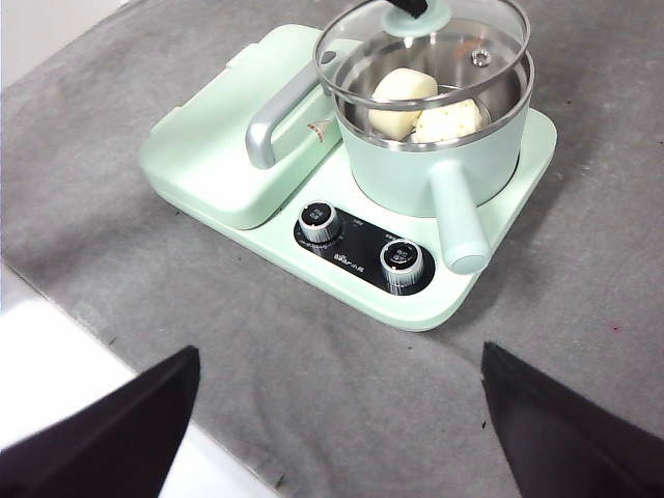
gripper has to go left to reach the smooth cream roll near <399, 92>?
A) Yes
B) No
B
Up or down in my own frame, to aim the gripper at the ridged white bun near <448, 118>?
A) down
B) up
B
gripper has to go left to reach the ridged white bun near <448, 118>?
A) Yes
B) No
B
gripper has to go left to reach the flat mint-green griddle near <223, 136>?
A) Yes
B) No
A
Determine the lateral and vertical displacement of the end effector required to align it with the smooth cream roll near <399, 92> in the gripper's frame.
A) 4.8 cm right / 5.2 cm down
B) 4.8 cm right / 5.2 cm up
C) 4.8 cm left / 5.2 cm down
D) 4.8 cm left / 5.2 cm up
B
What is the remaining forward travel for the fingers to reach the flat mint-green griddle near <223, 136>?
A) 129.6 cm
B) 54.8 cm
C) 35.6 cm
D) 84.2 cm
C
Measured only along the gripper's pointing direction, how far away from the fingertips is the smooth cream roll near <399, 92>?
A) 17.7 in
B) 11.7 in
B
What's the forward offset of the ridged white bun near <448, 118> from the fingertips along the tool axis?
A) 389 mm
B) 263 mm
B
